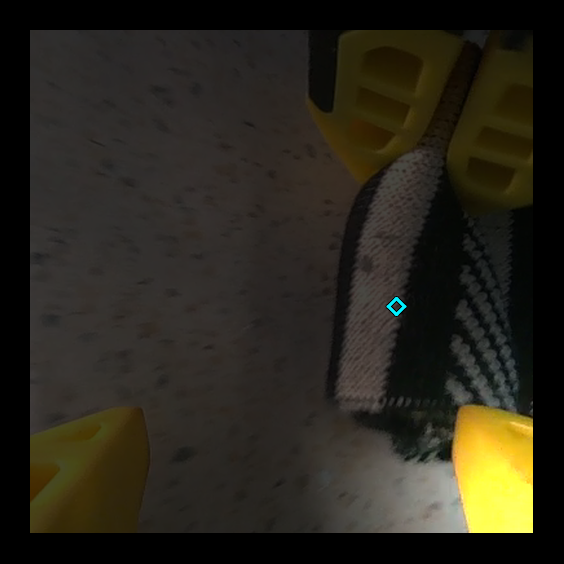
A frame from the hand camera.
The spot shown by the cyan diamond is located 3.0 cm from the end effector's fingertips.
